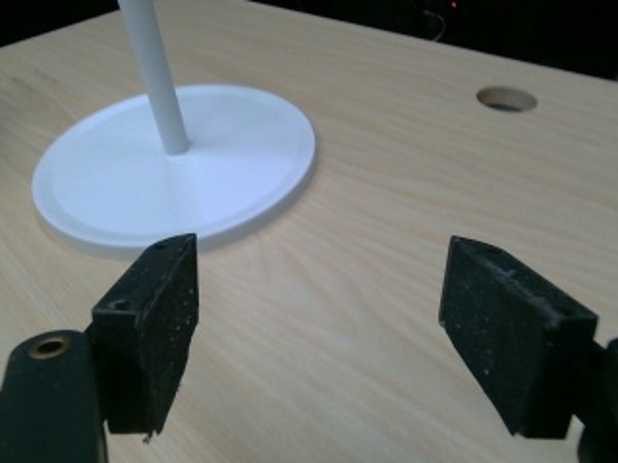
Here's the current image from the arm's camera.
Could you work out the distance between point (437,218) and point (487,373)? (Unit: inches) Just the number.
7.7
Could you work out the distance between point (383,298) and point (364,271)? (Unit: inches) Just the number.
0.8
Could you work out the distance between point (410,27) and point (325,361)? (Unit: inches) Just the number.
62.5
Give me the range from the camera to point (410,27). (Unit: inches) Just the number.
60.2
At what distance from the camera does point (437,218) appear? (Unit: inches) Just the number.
10.8
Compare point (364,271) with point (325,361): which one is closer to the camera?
point (325,361)
